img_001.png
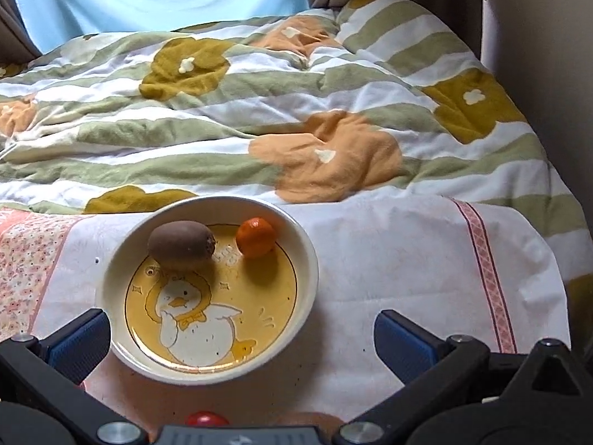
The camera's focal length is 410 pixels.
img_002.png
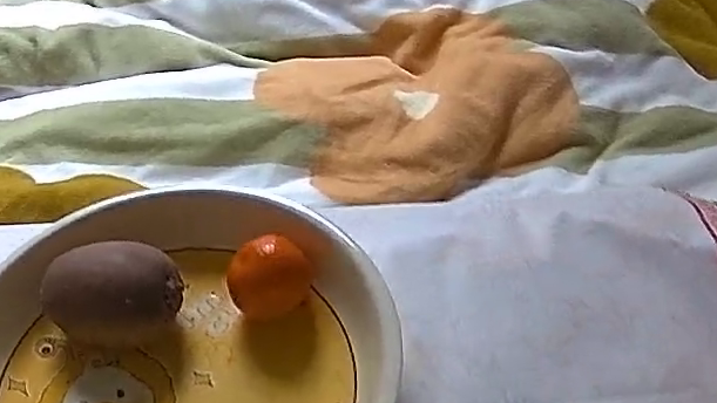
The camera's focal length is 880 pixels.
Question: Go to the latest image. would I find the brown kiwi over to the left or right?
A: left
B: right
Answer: A: left

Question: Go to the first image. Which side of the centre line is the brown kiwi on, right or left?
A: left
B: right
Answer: A: left

